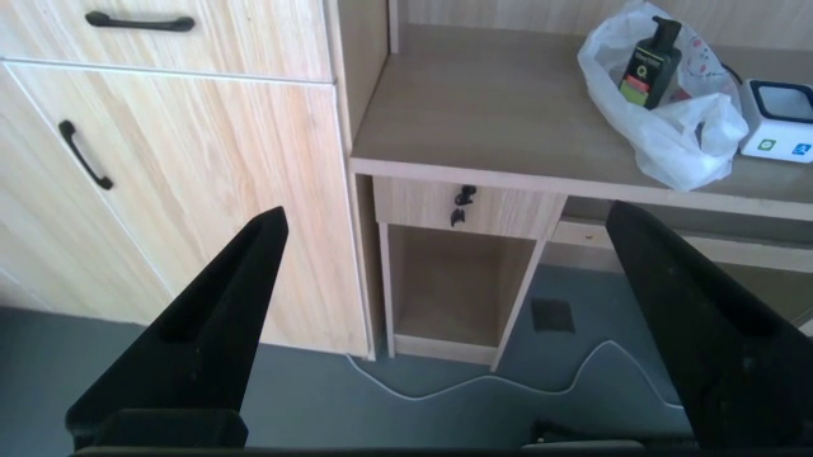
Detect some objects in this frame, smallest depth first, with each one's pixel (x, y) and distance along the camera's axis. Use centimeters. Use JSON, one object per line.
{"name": "wooden cabinet", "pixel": [286, 39], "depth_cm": 47.7}
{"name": "white plastic bag", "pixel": [690, 141], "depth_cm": 52.4}
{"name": "white electronic device", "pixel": [779, 116], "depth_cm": 57.5}
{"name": "wooden cabinet", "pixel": [189, 160], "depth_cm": 62.8}
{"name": "wooden cabinet", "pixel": [64, 250], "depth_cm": 85.6}
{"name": "wooden cabinet", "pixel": [450, 295], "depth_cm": 108.6}

